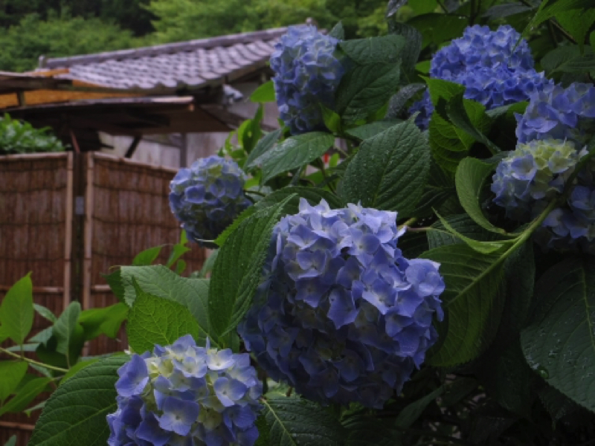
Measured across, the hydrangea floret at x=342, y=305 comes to 16.9 centimeters.
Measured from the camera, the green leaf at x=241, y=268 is 96.7 centimeters away.
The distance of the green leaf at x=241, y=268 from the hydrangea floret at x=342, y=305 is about 10.4 centimeters.
